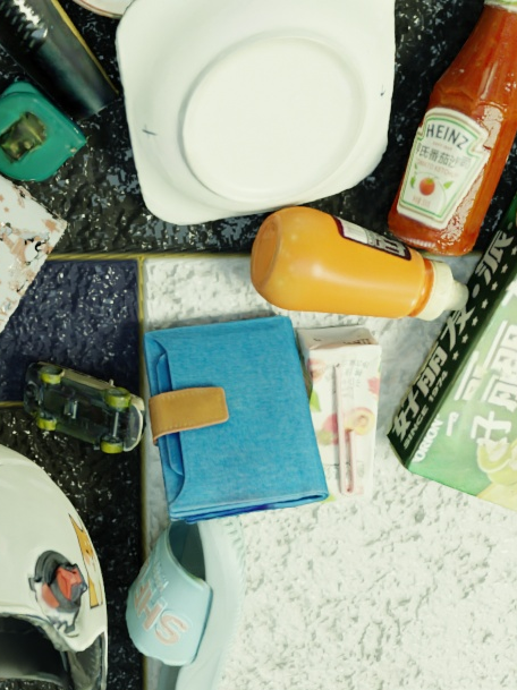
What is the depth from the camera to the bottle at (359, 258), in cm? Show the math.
Opposite edges: (250, 272), (468, 291)
Actual size parallel to the image plane ≈ 14.3 cm
Size in pixels = √((468 − 250)² + (291 − 272)²) = 219 px
Focal length ≈ 1040 px
Depth = focal length × actual size / size in pixels = 1040 × 14.3 / 219 = 67.9 cm
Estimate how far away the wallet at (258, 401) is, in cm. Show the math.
Opposite edges: (220, 323), (249, 512)
Actual size parallel to the image plane ≈ 12.5 cm
Size in pixels = √((249 − 220)² + (512 − 323)²) = 191 px
Depth = focal length × actual size / size in pixels = 1040 × 12.5 / 191 = 68.1 cm
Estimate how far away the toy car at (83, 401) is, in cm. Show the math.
Opposite edges: (24, 387), (142, 430)
Actual size parallel to the image plane ≈ 8.3 cm
Size in pixels = √((142 − 24)² + (430 − 387)²) = 126 px
Depth = focal length × actual size / size in pixels = 1040 × 8.3 / 126 = 68.5 cm
